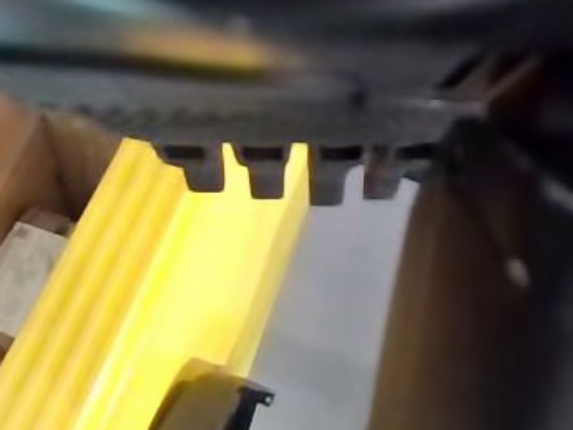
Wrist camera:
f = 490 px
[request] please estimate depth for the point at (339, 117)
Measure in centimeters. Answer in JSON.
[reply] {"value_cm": 6.7}
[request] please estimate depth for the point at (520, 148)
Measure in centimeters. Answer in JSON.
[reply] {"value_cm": 4.8}
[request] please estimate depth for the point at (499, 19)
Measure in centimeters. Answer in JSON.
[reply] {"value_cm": 4.6}
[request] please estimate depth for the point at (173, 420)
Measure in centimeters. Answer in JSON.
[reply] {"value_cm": 30.1}
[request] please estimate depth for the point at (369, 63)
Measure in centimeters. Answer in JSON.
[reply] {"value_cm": 5.1}
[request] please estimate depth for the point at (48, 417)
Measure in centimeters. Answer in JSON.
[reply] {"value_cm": 21.8}
